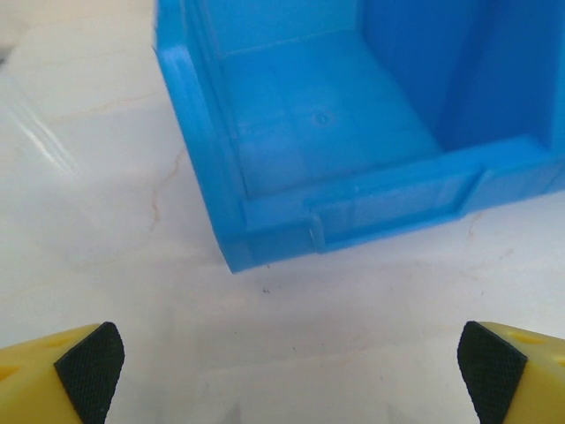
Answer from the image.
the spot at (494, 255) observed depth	6.9 inches
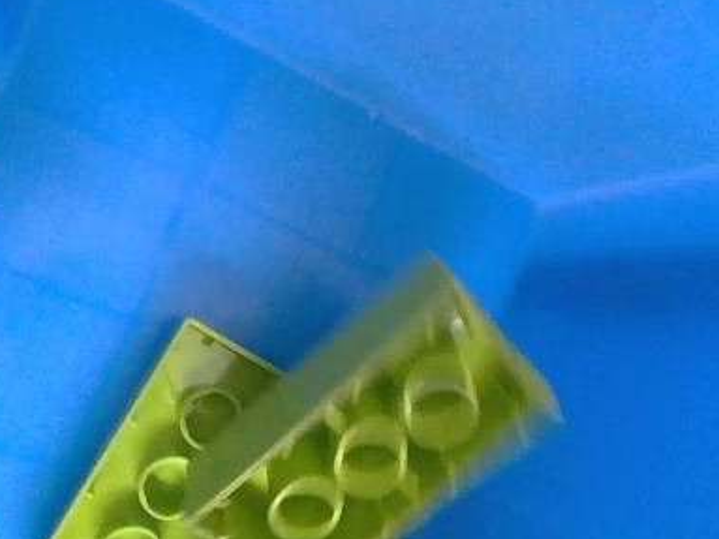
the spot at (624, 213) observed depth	6.3 inches
